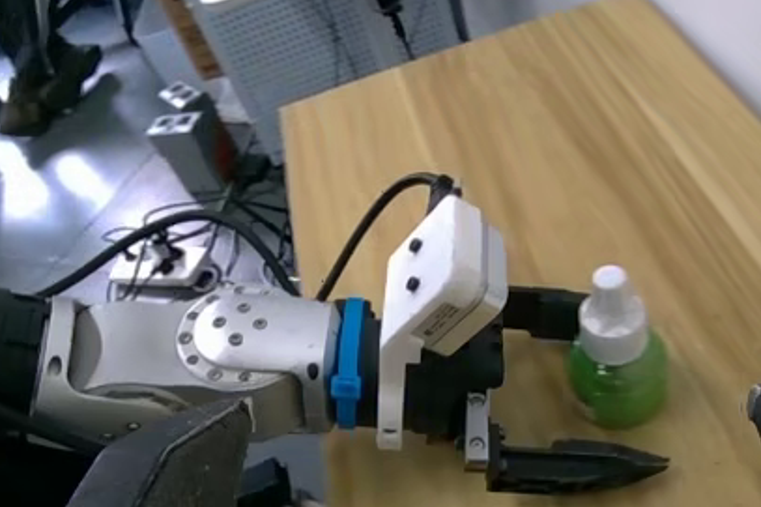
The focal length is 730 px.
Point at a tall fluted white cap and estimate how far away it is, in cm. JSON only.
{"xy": [612, 337], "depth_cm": 30.6}
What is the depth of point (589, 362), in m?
0.326
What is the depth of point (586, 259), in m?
0.413
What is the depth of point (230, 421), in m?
0.094
